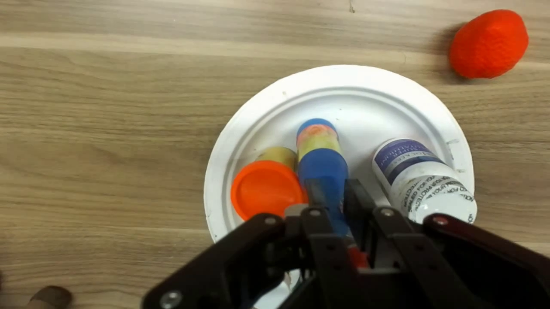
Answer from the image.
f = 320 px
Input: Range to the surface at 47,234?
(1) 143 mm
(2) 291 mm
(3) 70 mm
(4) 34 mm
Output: (2) 291 mm
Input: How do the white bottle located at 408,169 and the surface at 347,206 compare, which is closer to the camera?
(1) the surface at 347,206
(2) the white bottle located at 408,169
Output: (1) the surface at 347,206
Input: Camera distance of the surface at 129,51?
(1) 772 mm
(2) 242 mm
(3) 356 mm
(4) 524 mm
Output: (2) 242 mm
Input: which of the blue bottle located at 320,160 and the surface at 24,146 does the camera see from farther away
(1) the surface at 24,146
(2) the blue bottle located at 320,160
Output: (1) the surface at 24,146
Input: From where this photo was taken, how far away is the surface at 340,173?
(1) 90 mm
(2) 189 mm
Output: (2) 189 mm
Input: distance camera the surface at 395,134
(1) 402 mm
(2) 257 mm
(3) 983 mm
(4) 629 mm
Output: (2) 257 mm
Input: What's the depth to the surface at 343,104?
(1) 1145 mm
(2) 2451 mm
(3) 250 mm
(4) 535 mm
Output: (3) 250 mm
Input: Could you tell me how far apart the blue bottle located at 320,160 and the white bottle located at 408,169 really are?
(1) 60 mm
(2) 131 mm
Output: (1) 60 mm
